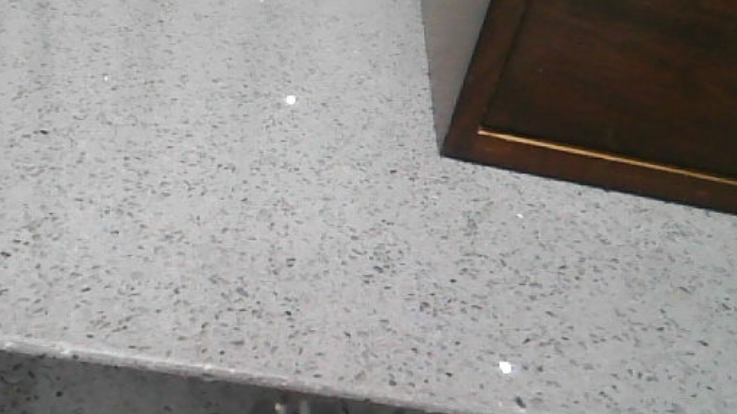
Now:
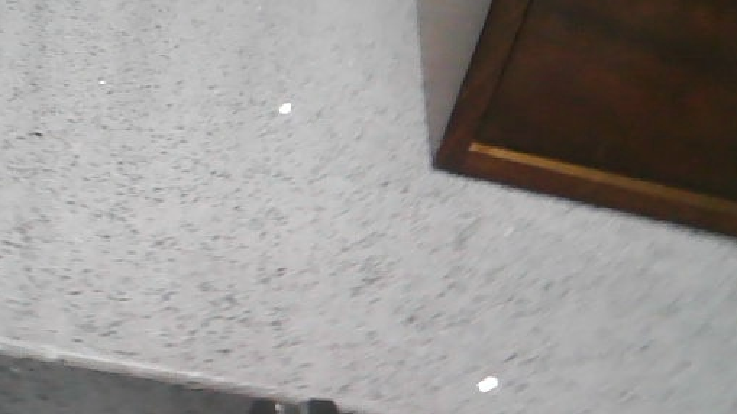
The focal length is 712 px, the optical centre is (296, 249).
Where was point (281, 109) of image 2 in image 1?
[286, 100]
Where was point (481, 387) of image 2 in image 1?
[497, 371]
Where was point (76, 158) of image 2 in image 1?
[82, 155]
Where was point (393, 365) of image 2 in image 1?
[407, 352]
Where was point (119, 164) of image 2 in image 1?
[125, 159]
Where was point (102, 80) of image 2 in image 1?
[105, 76]
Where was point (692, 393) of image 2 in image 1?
[711, 372]
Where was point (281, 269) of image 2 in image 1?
[291, 260]
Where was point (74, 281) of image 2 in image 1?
[84, 277]
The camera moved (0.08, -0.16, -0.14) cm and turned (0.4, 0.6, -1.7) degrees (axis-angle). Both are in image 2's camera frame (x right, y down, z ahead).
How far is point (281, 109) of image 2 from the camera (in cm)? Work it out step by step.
In image 1: (286, 100)
Lens distortion: small
Corrected for the turn = (286, 100) rotated by (-0.4, -0.6, 1.7) degrees = (283, 105)
Shift in y = 105 - 109 = -4 px, too small to triangulate
Estimated depth ~ 31.2 cm
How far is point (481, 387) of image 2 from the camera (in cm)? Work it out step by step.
In image 1: (497, 371)
Lens distortion: small
Corrected for the turn = (497, 371) rotated by (-0.4, -0.6, 1.7) degrees = (485, 382)
Shift in y = 382 - 387 = -5 px, too small to triangulate
Estimated depth ~ 19.6 cm
